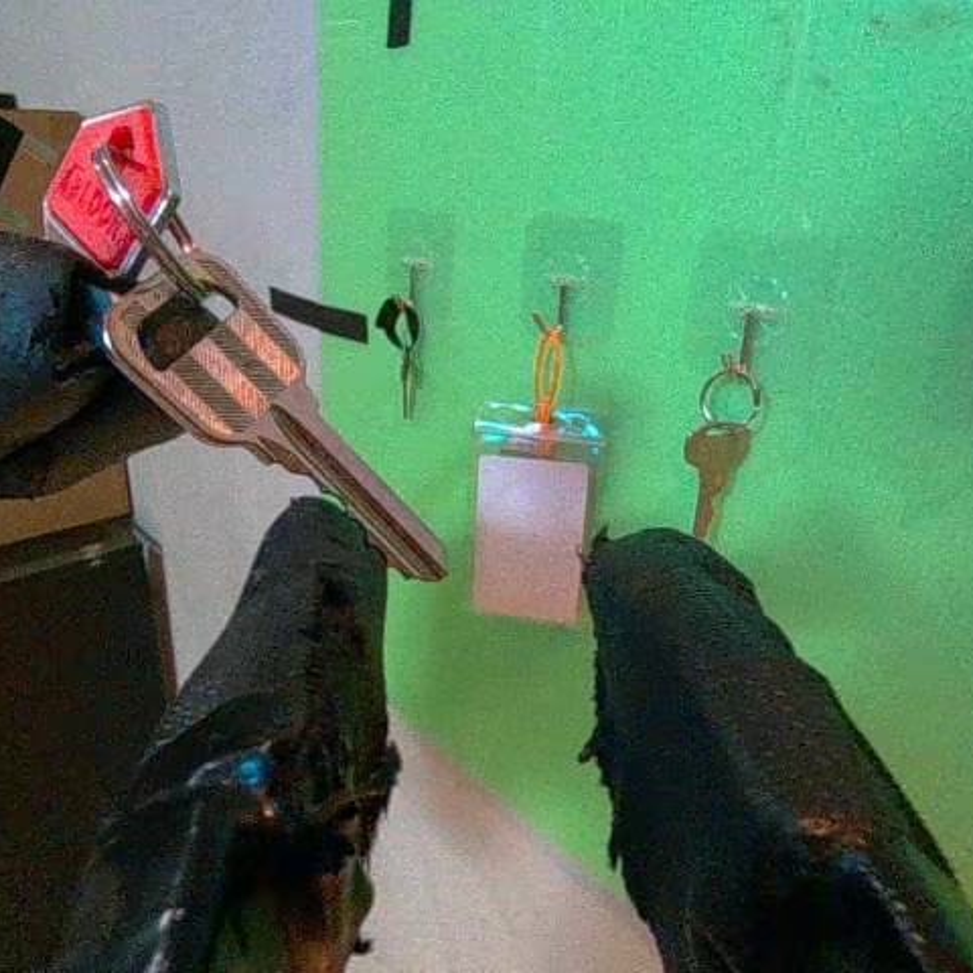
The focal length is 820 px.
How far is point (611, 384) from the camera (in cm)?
31.4
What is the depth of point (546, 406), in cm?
34.2
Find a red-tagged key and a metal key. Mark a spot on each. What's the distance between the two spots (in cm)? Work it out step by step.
Red-tagged key: at (84, 217), depth ≈ 10.4 cm
Metal key: at (238, 390), depth ≈ 11.0 cm
Difference across the image ≈ 2.9 cm
Depth difference = 11.0 − 10.4 = 0.6 cm
Total distance = √(difference across the image² + depth difference²) = √(2.9² + 0.6²) = 3.0 cm
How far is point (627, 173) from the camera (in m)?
0.288
